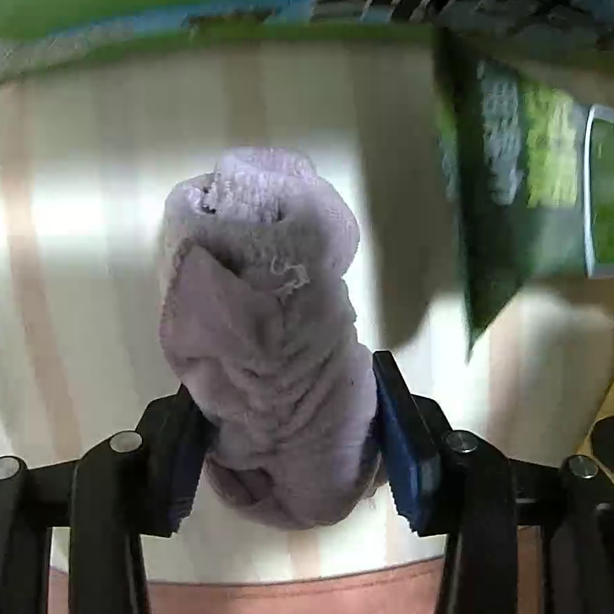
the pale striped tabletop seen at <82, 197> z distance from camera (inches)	5.4
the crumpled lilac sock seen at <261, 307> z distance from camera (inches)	3.2
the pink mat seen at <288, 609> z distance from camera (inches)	5.9
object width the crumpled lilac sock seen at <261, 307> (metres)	0.041
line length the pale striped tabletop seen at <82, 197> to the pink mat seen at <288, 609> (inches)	8.1
